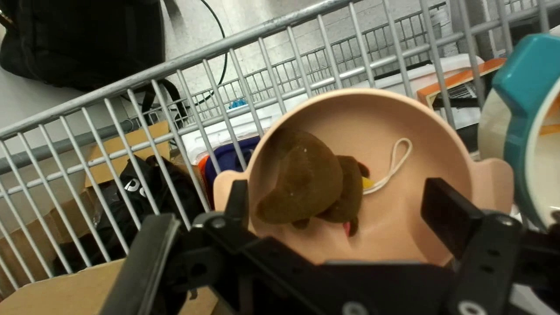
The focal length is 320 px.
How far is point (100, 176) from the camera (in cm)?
68.5
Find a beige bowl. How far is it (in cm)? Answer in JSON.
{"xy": [358, 118], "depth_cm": 18.1}
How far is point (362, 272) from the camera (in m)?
0.093
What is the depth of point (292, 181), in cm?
17.5
